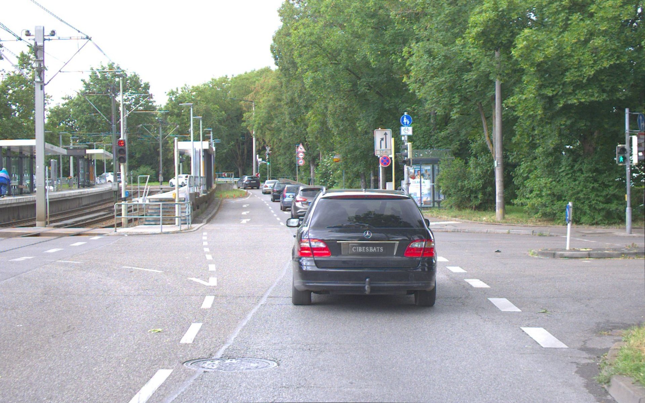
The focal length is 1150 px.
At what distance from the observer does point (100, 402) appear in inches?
323

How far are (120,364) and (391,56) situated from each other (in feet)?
156

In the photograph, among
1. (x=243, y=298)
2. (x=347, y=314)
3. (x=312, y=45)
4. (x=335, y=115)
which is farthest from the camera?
(x=335, y=115)

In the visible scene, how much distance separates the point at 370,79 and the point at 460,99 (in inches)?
643

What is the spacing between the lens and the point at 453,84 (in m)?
44.4

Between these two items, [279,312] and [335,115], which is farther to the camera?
[335,115]

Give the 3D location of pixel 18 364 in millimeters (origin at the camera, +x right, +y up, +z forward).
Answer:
(-2572, -1416, 9810)

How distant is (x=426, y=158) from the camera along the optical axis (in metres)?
51.0

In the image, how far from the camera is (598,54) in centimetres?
3517

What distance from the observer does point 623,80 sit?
35.4 metres

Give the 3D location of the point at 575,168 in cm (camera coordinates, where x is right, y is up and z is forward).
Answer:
(865, 97, 3906)

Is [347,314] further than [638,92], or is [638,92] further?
[638,92]

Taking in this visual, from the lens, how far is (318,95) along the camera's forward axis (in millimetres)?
67247

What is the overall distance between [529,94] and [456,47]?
18.8ft

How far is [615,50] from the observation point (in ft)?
115

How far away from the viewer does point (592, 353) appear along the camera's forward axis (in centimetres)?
1084

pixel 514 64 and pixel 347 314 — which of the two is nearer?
pixel 347 314

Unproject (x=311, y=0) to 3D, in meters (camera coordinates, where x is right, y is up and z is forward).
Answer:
(-0.52, 11.75, 69.15)

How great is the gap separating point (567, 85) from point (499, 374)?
90.3 feet

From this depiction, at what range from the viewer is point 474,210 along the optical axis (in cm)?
4743

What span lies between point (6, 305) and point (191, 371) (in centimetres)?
531

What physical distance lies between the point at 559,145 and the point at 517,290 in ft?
73.0

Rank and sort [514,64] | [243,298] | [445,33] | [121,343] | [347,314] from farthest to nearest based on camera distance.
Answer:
[445,33] > [514,64] > [243,298] > [347,314] > [121,343]
